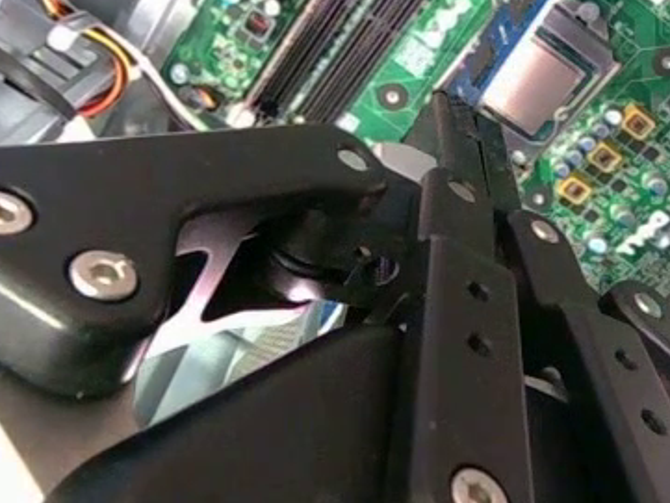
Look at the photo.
the surface at (511, 132) range from camera	28.3 centimeters.
real distance the surface at (511, 132) to the surface at (90, 19)	16.6 centimeters.
range to the surface at (219, 123)	30.6 centimeters.
closer: the surface at (594, 117) or the surface at (453, 385)	The surface at (453, 385).
closer to viewer the surface at (90, 19) vs the surface at (342, 427)	The surface at (342, 427).
camera range to the surface at (39, 422)	7.5 centimeters.
